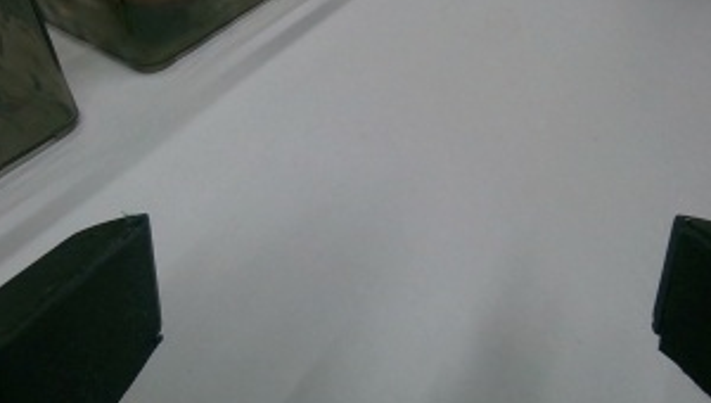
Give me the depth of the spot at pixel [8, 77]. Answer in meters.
0.162 meters
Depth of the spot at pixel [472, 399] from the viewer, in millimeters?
137 millimeters
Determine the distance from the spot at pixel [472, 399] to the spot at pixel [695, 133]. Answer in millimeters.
158 millimeters
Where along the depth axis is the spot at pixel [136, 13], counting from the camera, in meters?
0.196 meters
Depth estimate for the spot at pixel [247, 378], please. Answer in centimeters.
13.7 centimeters
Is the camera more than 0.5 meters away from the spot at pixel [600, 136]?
No
